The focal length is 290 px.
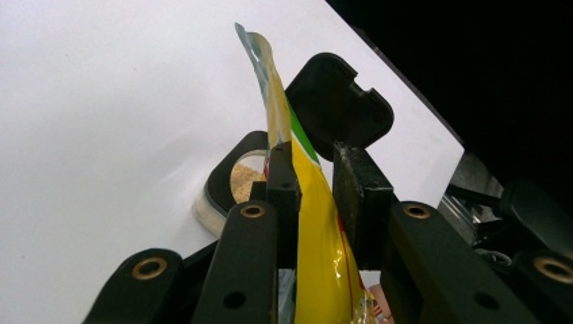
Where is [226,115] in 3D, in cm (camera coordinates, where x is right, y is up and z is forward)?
(-6.6, 5.1, 32.2)

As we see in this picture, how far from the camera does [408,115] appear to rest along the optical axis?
445 mm

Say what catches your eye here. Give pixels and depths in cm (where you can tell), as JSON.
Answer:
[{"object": "yellow snack bag", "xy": [318, 249], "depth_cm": 8.4}, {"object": "small clear container", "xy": [238, 181]}]

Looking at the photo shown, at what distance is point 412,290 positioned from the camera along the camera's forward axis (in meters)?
0.07

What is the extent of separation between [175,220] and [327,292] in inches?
8.57

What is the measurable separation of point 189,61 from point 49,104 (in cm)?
13.7

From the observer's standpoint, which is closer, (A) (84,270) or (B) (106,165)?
(A) (84,270)

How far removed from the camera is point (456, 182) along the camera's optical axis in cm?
139.9

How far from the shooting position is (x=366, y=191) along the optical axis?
79 mm

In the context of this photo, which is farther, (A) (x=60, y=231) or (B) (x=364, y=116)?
(A) (x=60, y=231)

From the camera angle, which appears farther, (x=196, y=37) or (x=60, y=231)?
(x=196, y=37)

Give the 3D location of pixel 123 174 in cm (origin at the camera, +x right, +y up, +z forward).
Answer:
(-14.5, -1.1, 26.0)

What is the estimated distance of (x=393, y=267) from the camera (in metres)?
0.07

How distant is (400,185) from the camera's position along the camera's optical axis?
392mm

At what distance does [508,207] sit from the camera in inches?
14.19

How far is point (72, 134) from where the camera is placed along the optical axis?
0.832 feet

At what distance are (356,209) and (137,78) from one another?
0.29m

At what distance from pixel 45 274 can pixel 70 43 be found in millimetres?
209
